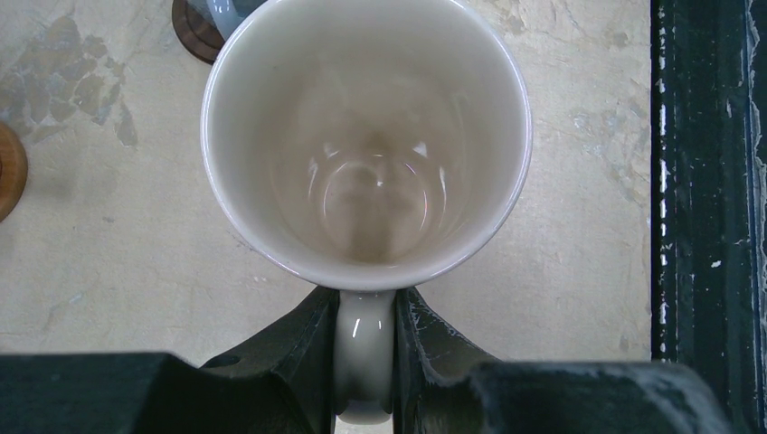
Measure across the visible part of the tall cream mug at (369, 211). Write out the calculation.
Real size: about 7.5 cm
Opposite edges: (224, 211), (508, 211)
Size in pixels = 508 - 224 = 284 px
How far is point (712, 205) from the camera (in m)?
0.27
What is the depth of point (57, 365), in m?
0.03
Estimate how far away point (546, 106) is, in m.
0.28
